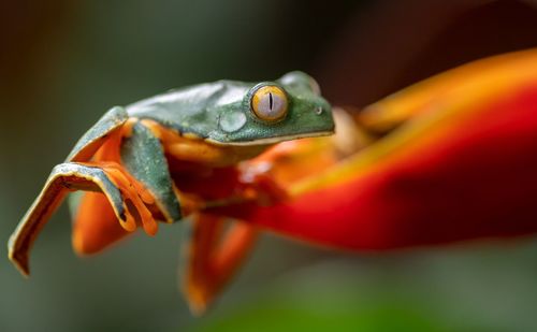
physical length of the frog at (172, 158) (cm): 6.4
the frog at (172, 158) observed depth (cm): 24.5
